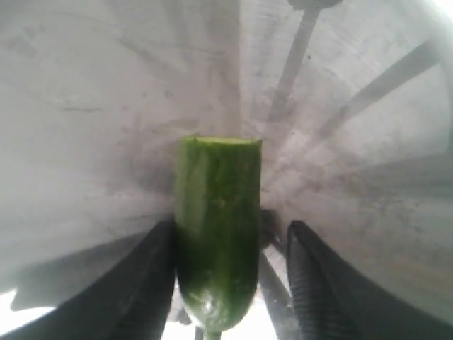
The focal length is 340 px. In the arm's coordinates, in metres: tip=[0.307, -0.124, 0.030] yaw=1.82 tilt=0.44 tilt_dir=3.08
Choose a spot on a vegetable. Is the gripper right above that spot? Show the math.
Vegetable: pixel (219, 169)
Spot straight below the gripper: (232, 259)
Error right in the picture ≈ -0.007 m
Error up in the picture ≈ 0.030 m
Picture right, in the arm's axes = (cos(yaw), sin(yaw)) = (cos(1.82), sin(1.82)) = (-0.247, 0.969)
Picture up, in the arm's axes = (-sin(yaw), cos(yaw)) = (-0.969, -0.247)
Move = error right × picture right + error up × picture up = -0.007 × (-0.247, 0.969) + 0.030 × (-0.969, -0.247) = (-0.027, -0.014) m
New position = tip + move = (0.307, -0.124) + (-0.027, -0.014) = (0.280, -0.138) m
Distance to move = √((-0.027)² + (-0.014)²) = 0.030 m
Lined up (within 0.02 m)? 0.030 ≥ 0.02, so no
